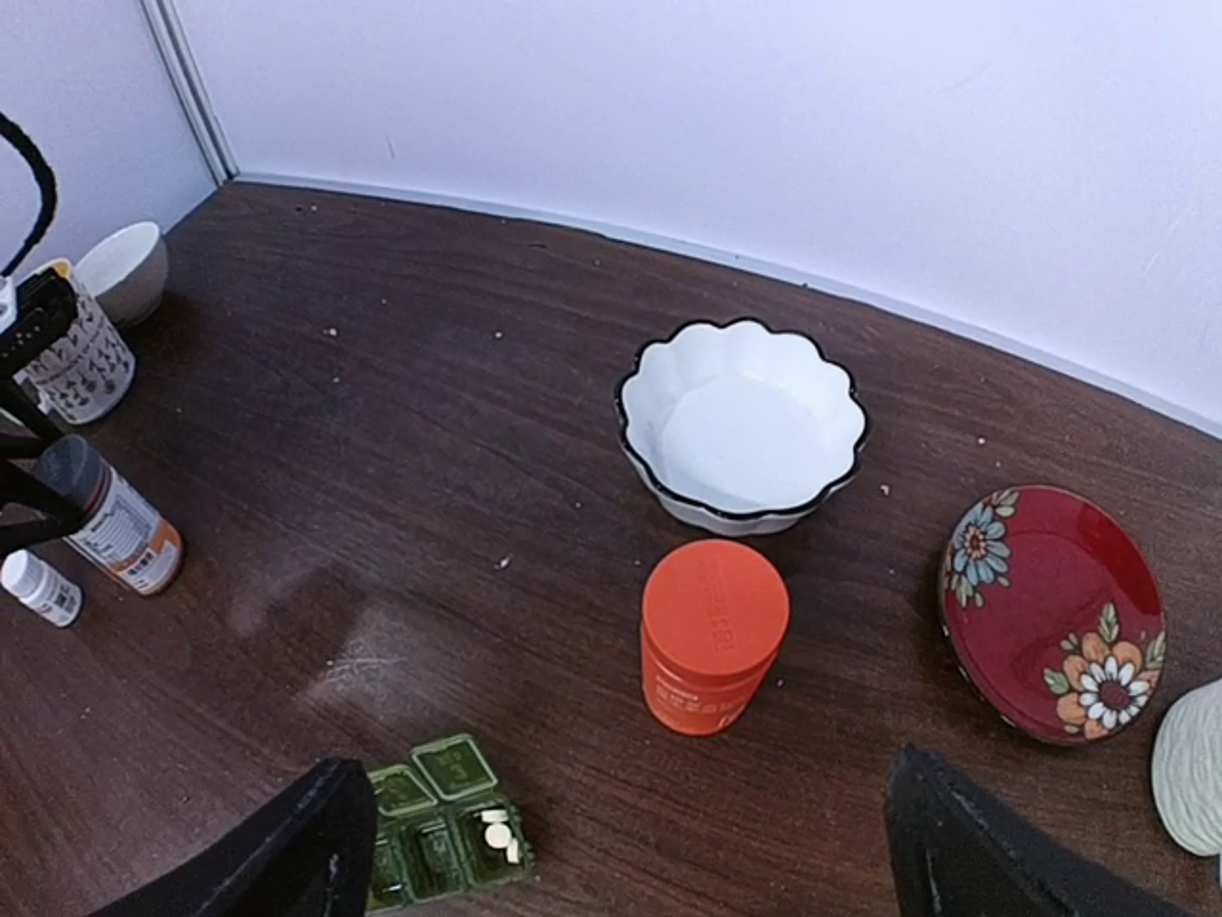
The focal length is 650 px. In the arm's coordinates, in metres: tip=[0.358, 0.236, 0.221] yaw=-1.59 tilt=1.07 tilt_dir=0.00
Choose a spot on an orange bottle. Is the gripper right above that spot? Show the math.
Orange bottle: at (715, 606)
Going straight down, the gripper lands at: (647, 854)
Offset right in the image ≈ 0.026 m
Offset up in the image ≈ 0.079 m
Image right, in the arm's axes = (cos(yaw), sin(yaw)) = (cos(-1.59), sin(-1.59)) = (-0.019, -1.000)
Image up, in the arm's axes = (-sin(yaw), cos(yaw)) = (1.000, -0.019)
Move = offset right × image right + offset up × image up = 0.026 × (-0.019, -1.000) + 0.079 × (1.000, -0.019) = (0.079, -0.028) m
New position = tip + move = (0.358, 0.236) + (0.079, -0.028) = (0.437, 0.208) m
Distance to move = √(0.079² + (-0.028)²) = 0.084 m
Lined up (within 0.02 m)? 0.084 ≥ 0.02, so no
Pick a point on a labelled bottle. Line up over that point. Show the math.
Labelled bottle: at (125, 535)
Going straight down, the gripper lands at: (647, 854)
Offset right in the image ≈ -0.296 m
Offset up in the image ≈ 0.133 m
Image right, in the arm's axes = (cos(yaw), sin(yaw)) = (cos(-1.59), sin(-1.59)) = (-0.019, -1.000)
Image up, in the arm's axes = (-sin(yaw), cos(yaw)) = (1.000, -0.019)
Move = offset right × image right + offset up × image up = -0.296 × (-0.019, -1.000) + 0.133 × (1.000, -0.019) = (0.139, 0.293) m
New position = tip + move = (0.358, 0.236) + (0.139, 0.293) = (0.497, 0.529) m
Distance to move = √(0.139² + 0.293²) = 0.324 m
Lined up before the move (within 0.02 m)? 0.324 ≥ 0.02, so no
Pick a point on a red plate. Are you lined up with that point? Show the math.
Red plate: at (1054, 625)
Going straight down, the gripper lands at: (647, 854)
Offset right in the image ≈ 0.233 m
Offset up in the image ≈ 0.092 m
Image right, in the arm's axes = (cos(yaw), sin(yaw)) = (cos(-1.59), sin(-1.59)) = (-0.019, -1.000)
Image up, in the arm's axes = (-sin(yaw), cos(yaw)) = (1.000, -0.019)
Move = offset right × image right + offset up × image up = 0.233 × (-0.019, -1.000) + 0.092 × (1.000, -0.019) = (0.088, -0.235) m
New position = tip + move = (0.358, 0.236) + (0.088, -0.235) = (0.446, 0.001) m
Distance to move = √(0.088² + (-0.235)²) = 0.251 m
Lined up (within 0.02 m)? 0.251 ≥ 0.02, so no
